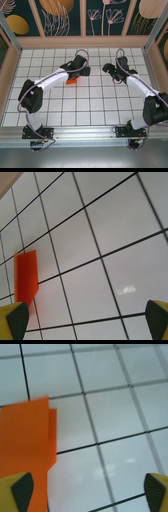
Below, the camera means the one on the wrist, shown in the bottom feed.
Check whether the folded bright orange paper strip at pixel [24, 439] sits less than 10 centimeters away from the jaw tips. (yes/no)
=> No.
